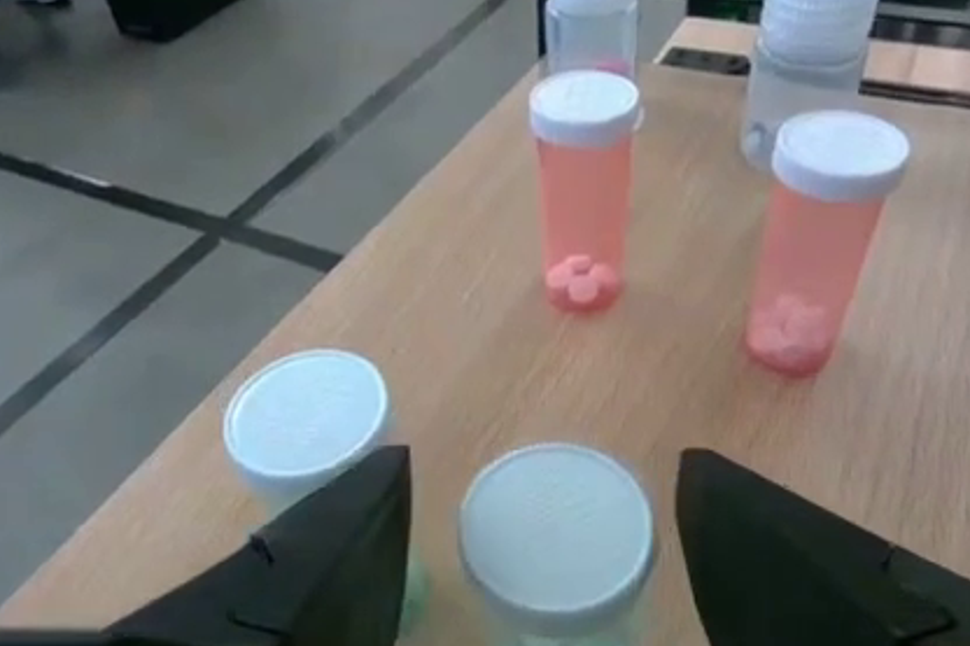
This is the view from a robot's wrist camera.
If the pink bottle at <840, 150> were pushed to the white cap at <556, 511>, would it move closer to the viewer or farther from the viewer? Closer
is the white cap at <556, 511> left or right of the pink bottle in this picture? Left
Regarding the picture, is the pink bottle down or up from the white cap at <556, 511>? Up
